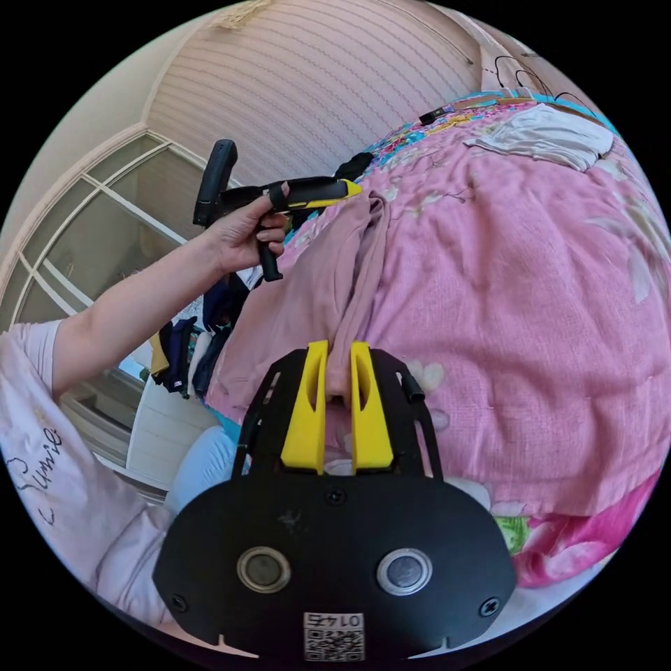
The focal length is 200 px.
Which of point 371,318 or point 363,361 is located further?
point 371,318

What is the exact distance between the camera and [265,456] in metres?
0.059

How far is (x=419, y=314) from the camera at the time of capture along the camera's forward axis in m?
0.128

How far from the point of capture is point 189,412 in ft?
3.469

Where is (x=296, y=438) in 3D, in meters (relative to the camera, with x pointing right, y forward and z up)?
(-0.013, 0.065, -0.035)

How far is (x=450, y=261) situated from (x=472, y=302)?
46 millimetres

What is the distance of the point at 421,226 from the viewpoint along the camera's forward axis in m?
0.161

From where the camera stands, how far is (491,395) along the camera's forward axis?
0.248 feet

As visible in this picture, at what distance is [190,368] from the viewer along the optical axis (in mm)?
677

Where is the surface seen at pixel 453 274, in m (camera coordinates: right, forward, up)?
(0.088, 0.122, 0.050)

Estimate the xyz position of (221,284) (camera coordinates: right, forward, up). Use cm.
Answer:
(-40.5, 63.5, 21.1)

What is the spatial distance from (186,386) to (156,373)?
0.461 ft

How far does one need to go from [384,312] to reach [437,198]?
162 millimetres

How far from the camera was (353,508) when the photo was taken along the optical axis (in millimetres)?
41

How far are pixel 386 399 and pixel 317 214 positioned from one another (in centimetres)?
79.8

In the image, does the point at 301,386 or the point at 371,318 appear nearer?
the point at 301,386

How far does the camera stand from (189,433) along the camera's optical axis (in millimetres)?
1018

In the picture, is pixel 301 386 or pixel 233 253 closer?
pixel 301 386

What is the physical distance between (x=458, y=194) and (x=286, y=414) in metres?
0.257

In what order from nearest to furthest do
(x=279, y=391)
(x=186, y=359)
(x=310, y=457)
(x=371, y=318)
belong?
(x=310, y=457)
(x=279, y=391)
(x=371, y=318)
(x=186, y=359)

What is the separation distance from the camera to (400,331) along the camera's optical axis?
0.131 meters

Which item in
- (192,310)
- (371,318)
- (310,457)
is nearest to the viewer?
(310,457)

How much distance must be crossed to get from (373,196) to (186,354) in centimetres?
83.3
